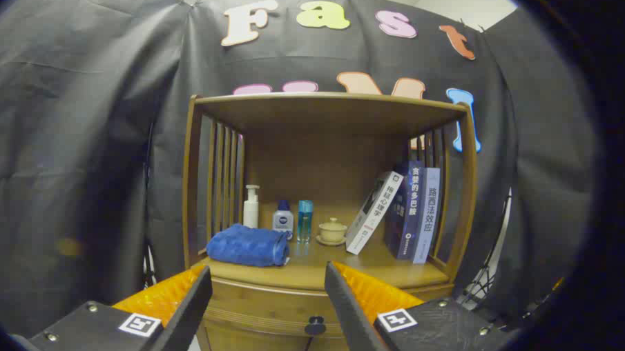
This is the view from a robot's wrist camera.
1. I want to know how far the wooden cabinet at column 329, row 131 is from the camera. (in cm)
The depth is 66.2 centimeters.
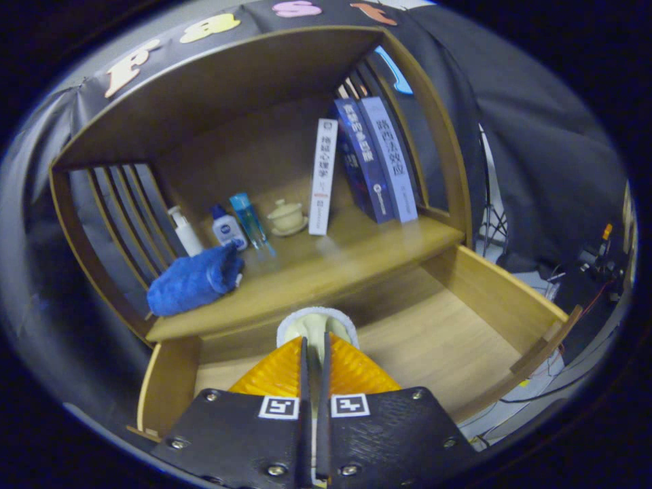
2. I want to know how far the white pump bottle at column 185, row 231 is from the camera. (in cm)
The depth is 45.1 centimeters.
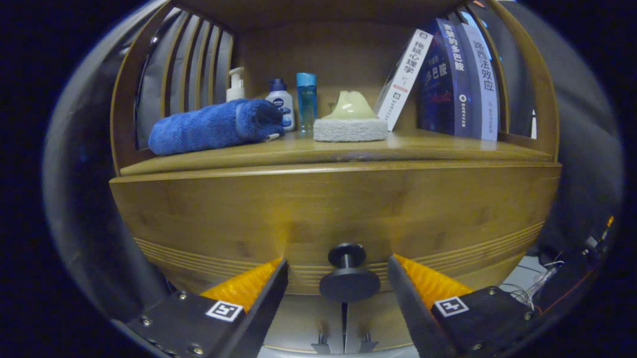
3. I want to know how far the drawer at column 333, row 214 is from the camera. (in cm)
The depth is 12.4 centimeters.
